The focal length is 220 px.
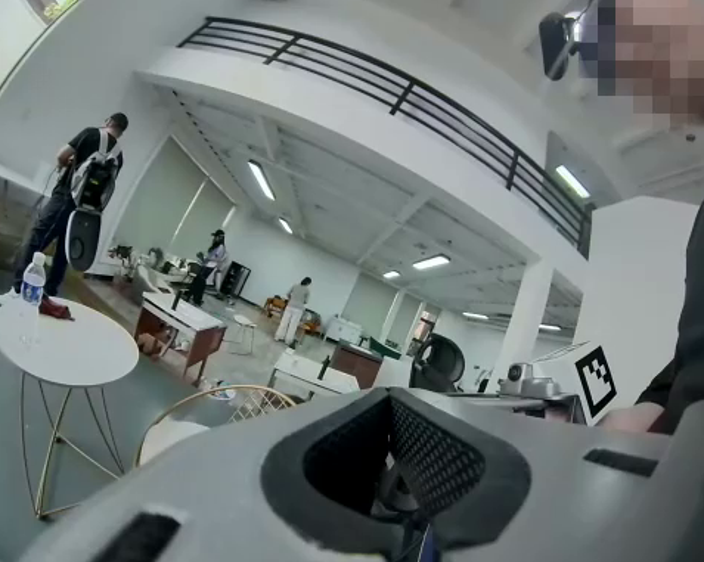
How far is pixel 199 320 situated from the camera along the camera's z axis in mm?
1730

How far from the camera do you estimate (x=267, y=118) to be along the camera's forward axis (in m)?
2.134

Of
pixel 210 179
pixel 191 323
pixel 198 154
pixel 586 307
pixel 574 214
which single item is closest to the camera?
pixel 191 323

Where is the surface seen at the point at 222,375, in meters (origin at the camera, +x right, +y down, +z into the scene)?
(-1.609, 1.137, 2.480)

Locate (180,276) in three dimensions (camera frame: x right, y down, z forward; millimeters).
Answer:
(-4282, -108, 5003)

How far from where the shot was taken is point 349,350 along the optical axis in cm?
353.8

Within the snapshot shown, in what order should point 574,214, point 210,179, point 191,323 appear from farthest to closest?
point 210,179 → point 574,214 → point 191,323

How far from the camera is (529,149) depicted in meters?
2.287

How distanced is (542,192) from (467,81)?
6.121ft

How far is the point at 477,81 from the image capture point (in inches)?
86.03

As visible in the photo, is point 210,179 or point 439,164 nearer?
point 439,164

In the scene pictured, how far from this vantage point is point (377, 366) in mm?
3542

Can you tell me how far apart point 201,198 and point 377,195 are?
4446 millimetres

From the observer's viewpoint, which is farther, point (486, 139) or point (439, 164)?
point (486, 139)

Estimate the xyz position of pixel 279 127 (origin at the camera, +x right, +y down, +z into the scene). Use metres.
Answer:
(-0.926, -1.853, 2.393)

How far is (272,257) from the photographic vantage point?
5.766 meters

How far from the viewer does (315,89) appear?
171.3 cm

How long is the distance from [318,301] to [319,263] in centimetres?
99.8

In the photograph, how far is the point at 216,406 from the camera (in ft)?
4.834

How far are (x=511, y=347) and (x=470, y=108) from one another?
2950mm

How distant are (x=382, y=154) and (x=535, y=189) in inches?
83.53

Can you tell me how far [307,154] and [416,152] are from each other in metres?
1.637

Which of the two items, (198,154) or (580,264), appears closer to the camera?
(580,264)
